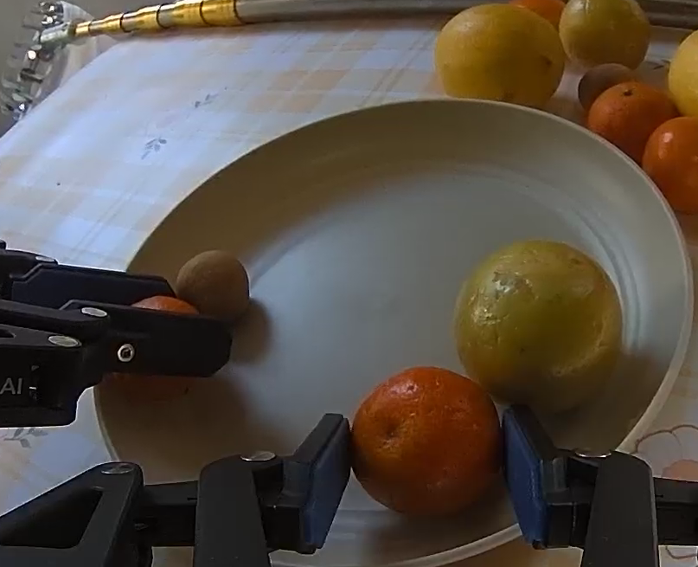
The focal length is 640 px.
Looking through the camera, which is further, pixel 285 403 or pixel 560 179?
pixel 560 179

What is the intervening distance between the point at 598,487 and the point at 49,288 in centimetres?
17.7

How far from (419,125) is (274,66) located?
17.9 cm

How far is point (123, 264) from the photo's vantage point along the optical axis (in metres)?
0.30

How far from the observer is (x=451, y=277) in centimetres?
22.7

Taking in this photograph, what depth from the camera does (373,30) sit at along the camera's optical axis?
412 millimetres

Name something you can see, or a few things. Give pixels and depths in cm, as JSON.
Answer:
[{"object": "yellow-green citrus", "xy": [538, 326], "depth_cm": 15.5}, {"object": "cream plate", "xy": [389, 173], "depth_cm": 27.1}]

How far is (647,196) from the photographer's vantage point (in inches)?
7.77

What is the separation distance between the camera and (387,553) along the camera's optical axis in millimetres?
144

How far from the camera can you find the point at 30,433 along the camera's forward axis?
238 mm

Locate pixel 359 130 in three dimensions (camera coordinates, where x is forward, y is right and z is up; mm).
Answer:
(274, 4, 66)

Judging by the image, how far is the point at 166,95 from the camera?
425mm

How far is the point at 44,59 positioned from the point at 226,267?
1.877ft

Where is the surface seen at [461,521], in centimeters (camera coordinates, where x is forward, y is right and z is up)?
(14.1, 2.5, -5.5)

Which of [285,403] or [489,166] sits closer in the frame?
[285,403]

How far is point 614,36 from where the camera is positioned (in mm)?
279

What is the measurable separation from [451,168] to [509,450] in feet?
0.53

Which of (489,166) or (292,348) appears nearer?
(292,348)
